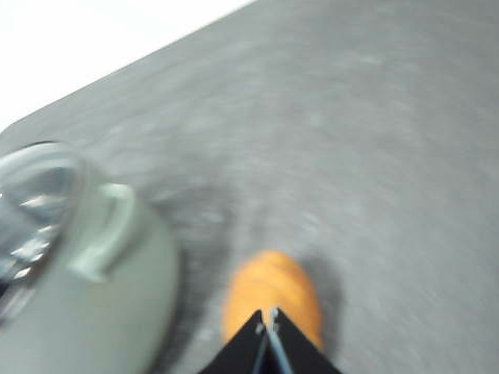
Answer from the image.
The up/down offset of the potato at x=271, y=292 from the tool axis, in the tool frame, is 73 mm down.
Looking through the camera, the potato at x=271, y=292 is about 301 mm away.
